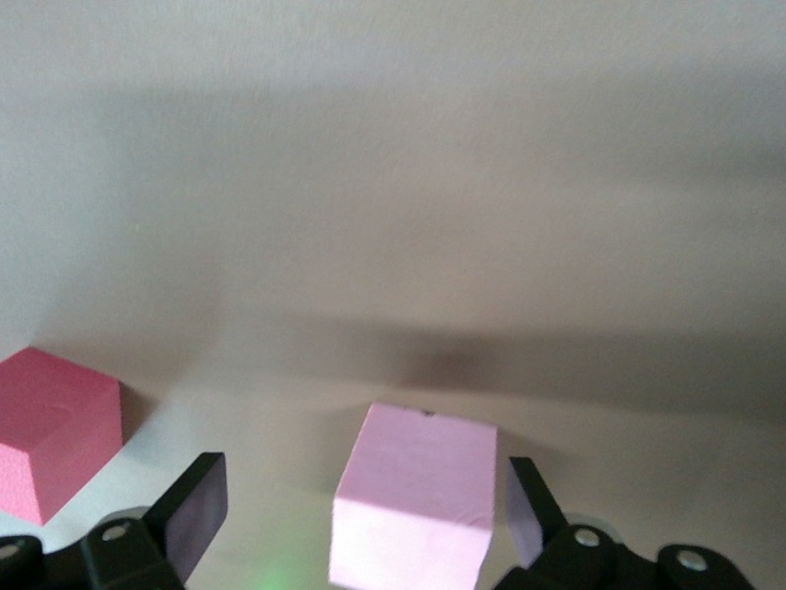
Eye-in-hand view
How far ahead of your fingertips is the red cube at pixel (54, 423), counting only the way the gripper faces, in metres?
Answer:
approximately 0.071 m
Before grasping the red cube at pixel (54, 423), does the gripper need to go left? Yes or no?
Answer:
yes
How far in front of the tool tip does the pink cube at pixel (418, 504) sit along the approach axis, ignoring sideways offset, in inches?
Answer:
approximately 0.7 in
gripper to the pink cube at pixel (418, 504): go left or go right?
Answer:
right
